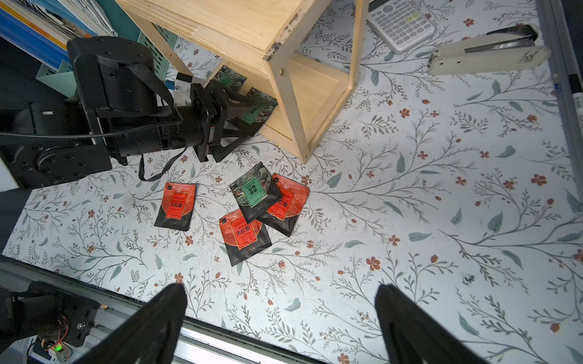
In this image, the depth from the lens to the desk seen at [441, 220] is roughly 30.5 cm.
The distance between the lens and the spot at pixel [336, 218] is 34.3 cm.
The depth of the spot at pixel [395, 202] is 32.8 cm.
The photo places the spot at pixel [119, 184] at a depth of 48.2 cm.
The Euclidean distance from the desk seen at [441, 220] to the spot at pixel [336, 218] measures 15.3 cm.
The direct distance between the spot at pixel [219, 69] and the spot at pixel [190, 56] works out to 15.2 cm.
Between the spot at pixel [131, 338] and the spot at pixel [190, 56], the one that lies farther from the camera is the spot at pixel [190, 56].
